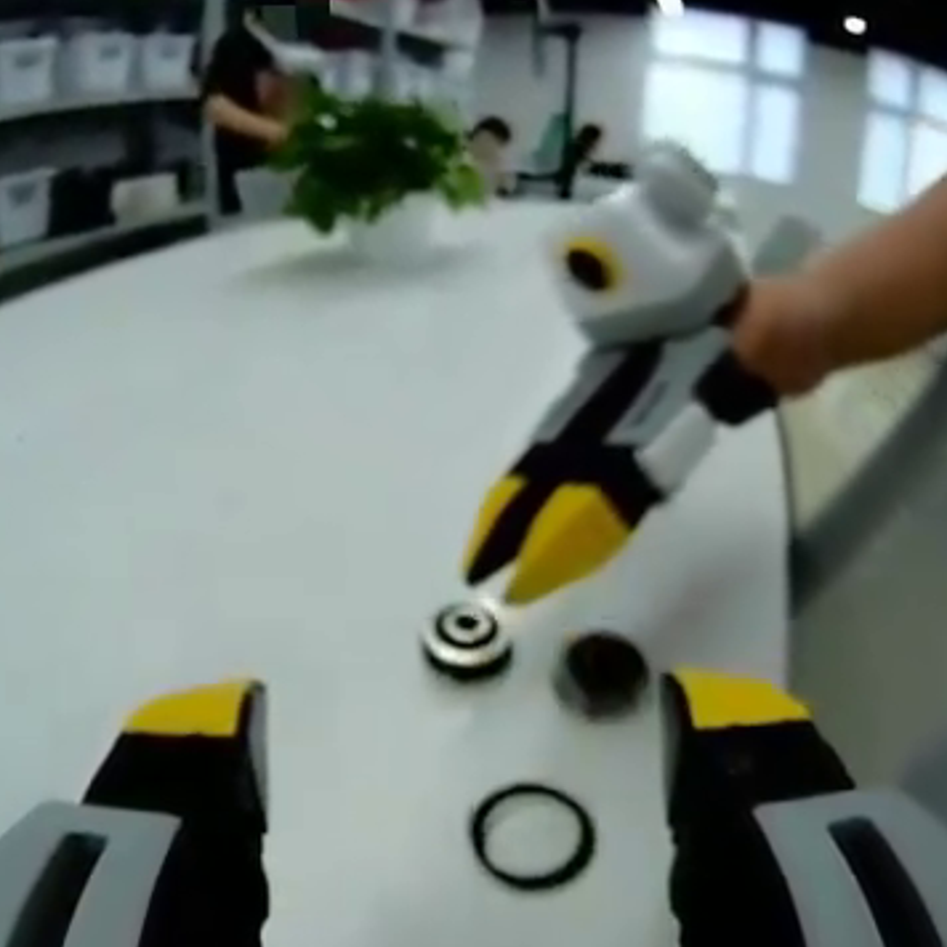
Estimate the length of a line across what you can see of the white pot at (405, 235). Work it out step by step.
True size ≈ 14.7 cm
Opposite edges: (357, 252), (438, 218)
Size in the image = √((438 − 357)² + (252 − 218)²) = 88 px
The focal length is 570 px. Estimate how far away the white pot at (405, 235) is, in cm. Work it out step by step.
Distance from the camera = focal length × true size ÷ size in the image = 570 × 14.7 ÷ 88 = 95.2 cm
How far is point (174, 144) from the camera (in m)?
2.466
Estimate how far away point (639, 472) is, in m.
0.194
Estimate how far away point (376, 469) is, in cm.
39.0
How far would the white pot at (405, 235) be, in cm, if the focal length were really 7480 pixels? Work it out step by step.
Distance from the camera = focal length × true size ÷ size in the image = 7480 × 14.7 ÷ 88 = 1249.5 cm
